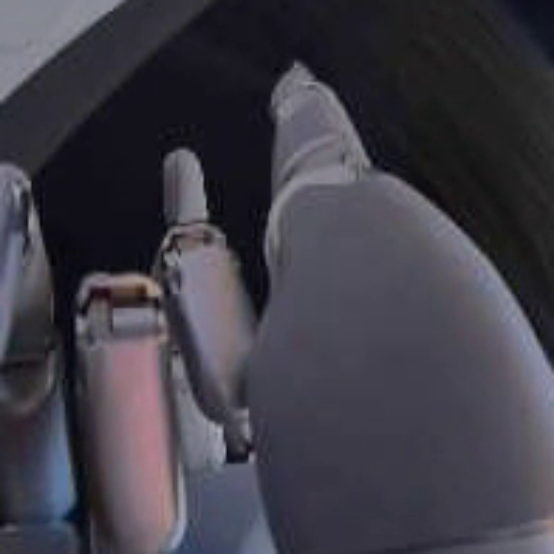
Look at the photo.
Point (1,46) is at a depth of 0.15 metres.
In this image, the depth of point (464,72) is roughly 1.39 metres.
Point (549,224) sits 1.34 metres from the camera.
